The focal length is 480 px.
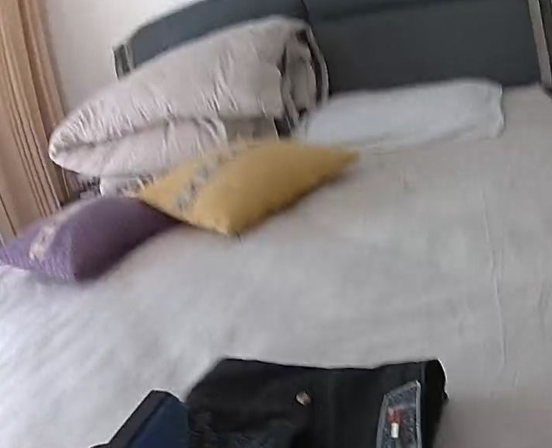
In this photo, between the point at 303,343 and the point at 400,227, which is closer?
the point at 303,343

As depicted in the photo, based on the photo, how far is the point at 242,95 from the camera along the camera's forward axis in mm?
1585

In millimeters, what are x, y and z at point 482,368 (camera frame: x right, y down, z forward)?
(222, 159, 470)

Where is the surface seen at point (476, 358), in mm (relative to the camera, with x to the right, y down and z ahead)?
(221, 152, 488)

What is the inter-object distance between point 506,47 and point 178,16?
151.6 centimetres

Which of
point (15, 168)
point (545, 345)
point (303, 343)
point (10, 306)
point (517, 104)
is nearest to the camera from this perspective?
point (545, 345)

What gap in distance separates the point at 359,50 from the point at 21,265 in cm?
152.2

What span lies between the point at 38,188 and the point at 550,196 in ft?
7.928

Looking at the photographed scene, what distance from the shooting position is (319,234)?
0.956 meters

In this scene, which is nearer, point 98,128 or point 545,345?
point 545,345

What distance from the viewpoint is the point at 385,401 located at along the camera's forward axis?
425mm

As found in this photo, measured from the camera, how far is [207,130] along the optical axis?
5.503 feet

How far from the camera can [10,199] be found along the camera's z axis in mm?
2223

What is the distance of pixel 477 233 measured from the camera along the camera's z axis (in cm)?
77.2

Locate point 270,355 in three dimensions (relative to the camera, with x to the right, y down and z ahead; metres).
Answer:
(-0.010, 0.174, 0.619)

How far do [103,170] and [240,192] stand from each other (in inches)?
36.85

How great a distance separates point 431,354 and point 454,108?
3.971ft

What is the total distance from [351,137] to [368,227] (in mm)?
723

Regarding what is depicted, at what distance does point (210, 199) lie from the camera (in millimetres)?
1113

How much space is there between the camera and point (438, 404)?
428 millimetres

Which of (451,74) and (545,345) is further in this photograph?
(451,74)

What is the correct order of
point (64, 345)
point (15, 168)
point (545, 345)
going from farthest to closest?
point (15, 168)
point (64, 345)
point (545, 345)

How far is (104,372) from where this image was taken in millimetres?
693
